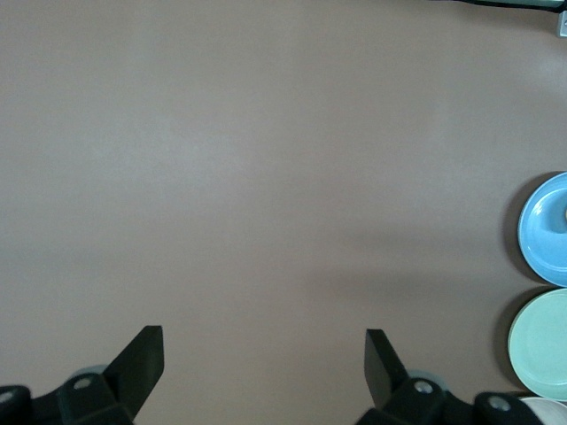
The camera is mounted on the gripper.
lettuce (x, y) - Not in this picture.
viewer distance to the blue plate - 22.7 inches.
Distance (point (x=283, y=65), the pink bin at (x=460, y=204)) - No pink bin in this image.
